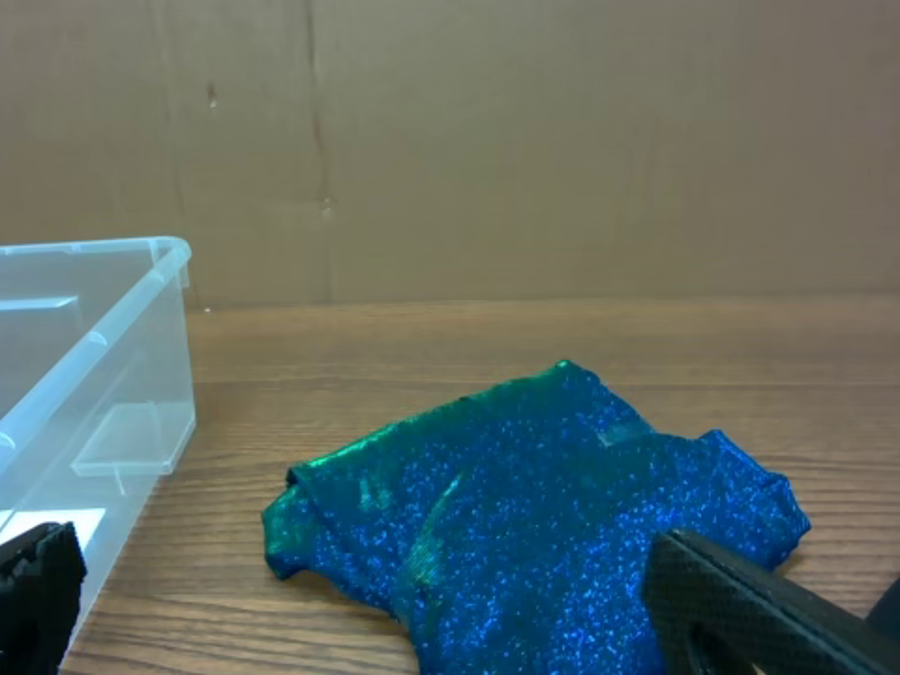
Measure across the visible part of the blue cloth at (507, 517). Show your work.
True size ≈ 27.1 cm
Edge pixels: (265, 517), (805, 517)
Size in the image = 805 - 265 = 540 px
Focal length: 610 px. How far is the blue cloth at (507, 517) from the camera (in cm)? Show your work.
Distance from the camera = focal length · true size / size in the image = 610 · 27.1 / 540 = 30.6 cm
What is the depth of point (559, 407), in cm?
36.7
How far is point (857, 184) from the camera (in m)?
0.54
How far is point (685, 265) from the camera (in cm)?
59.1
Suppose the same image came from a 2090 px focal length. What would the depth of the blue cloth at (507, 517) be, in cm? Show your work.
Distance from the camera = focal length · true size / size in the image = 2090 · 27.1 / 540 = 104.9 cm
